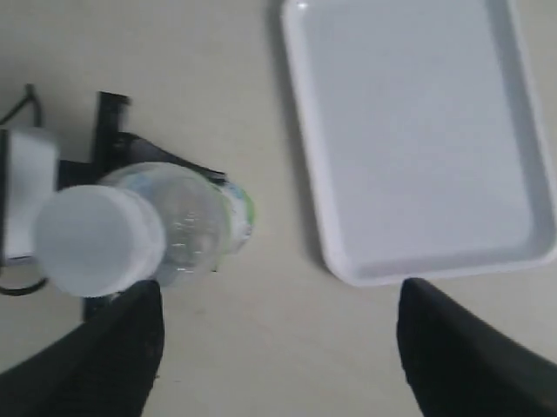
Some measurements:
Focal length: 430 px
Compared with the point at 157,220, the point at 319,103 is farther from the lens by 21.5 cm.
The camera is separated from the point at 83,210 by 14.6 cm.
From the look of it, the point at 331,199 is 37.0 cm from the camera.
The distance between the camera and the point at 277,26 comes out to 38.1 cm.
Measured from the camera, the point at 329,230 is 36.7 cm away.
